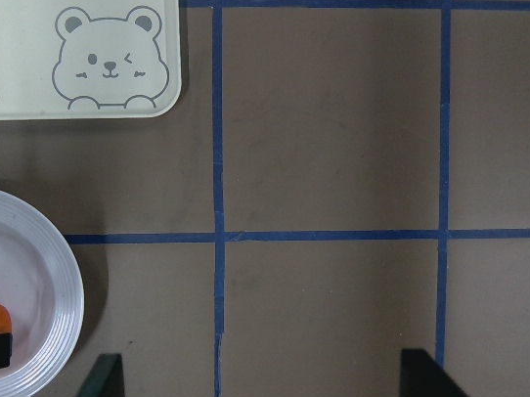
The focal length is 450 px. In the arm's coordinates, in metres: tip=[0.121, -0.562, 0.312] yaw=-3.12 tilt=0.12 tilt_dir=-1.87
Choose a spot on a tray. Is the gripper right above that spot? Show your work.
Tray: at (9, 42)
Going straight down, the gripper lands at: (226, 254)
Error right in the picture ≈ -0.211 m
Error up in the picture ≈ 0.220 m
Picture right, in the arm's axes = (cos(yaw), sin(yaw)) = (cos(-3.12), sin(-3.12)) = (-1.000, -0.022)
Picture up, in the arm's axes = (-sin(yaw), cos(yaw)) = (0.022, -1.000)
Move = error right × picture right + error up × picture up = -0.211 × (-1.000, -0.022) + 0.220 × (0.022, -1.000) = (0.216, -0.215) m
Target = tip + move = (0.121, -0.562) + (0.216, -0.215) = (0.337, -0.777) m
Length of the move = √(0.216² + (-0.215)²) = 0.305 m
Lined up (within 0.02 m)? 0.305 ≥ 0.02, so no
